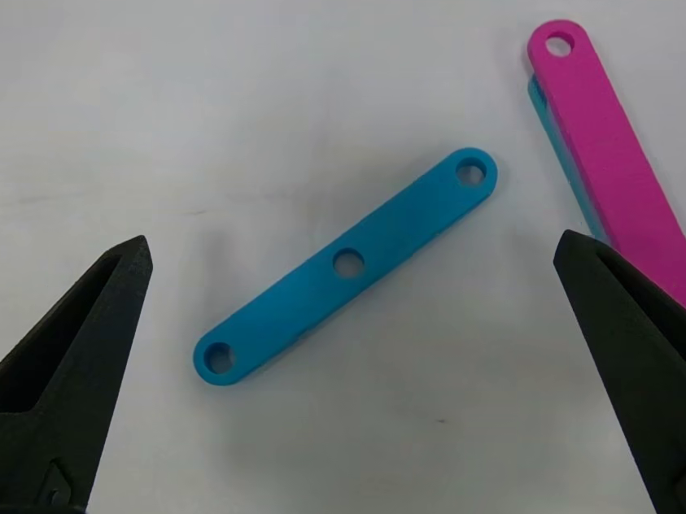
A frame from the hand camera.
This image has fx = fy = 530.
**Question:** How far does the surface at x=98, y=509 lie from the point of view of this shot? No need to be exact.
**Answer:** About 157mm.

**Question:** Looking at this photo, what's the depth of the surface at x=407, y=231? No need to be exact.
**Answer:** About 171mm.

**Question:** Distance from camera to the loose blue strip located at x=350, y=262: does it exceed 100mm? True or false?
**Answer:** True.

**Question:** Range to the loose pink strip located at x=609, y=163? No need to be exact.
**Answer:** About 171mm.

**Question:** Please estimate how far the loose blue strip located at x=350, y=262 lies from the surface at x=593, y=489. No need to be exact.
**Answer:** About 99mm.

